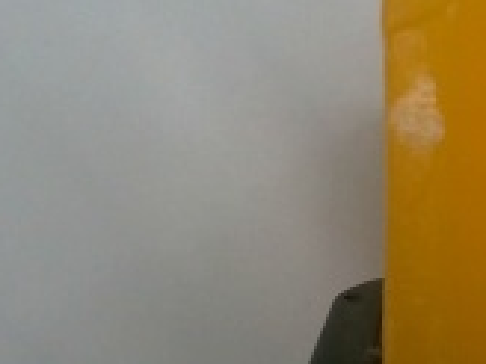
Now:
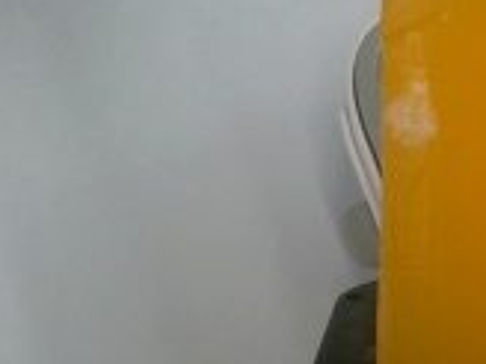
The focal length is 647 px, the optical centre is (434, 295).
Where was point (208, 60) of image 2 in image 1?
out of view
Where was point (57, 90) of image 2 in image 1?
out of view
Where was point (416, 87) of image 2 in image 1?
moved
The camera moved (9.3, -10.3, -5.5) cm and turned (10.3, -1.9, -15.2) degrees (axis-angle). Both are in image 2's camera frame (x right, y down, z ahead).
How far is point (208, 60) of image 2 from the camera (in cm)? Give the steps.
In image 1: out of view, so can't triangulate
Depth by eye: about 23.7 cm
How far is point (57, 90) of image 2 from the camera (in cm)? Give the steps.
In image 1: out of view, so can't triangulate
Depth by eye: about 23.4 cm
